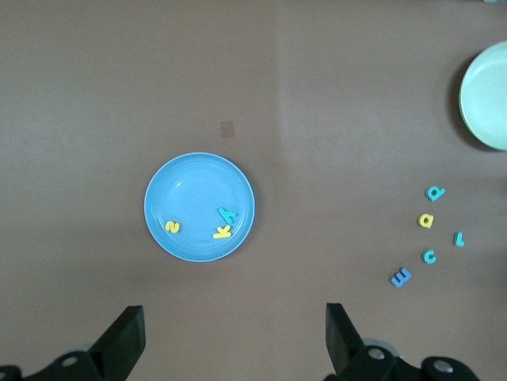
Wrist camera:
The lateral and vertical move bringing the gripper in line with the blue plate located at (200, 202) is 3.7 in left and 0.4 in up.
Along the tool axis, the blue plate located at (200, 202) sits beyond the tool tip by 16.2 in.
